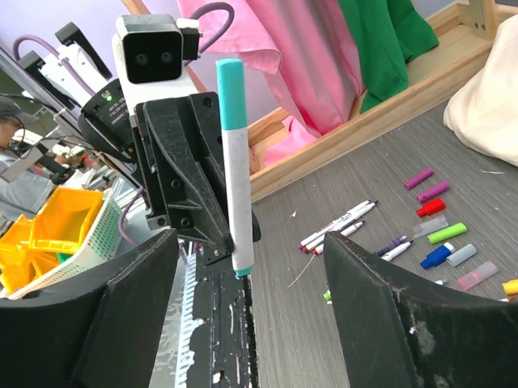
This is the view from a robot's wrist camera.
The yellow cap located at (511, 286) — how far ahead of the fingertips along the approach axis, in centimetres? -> 4.8 centimetres
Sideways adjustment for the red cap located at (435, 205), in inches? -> right by 9.3 inches
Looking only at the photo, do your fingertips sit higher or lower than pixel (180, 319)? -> higher
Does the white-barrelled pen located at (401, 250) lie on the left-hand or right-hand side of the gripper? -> right
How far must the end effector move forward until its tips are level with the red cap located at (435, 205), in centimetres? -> 17.2 centimetres
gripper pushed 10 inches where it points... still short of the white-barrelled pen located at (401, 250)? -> no
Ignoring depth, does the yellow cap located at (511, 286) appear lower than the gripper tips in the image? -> yes
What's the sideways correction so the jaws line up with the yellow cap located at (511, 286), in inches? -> right by 9.9 inches
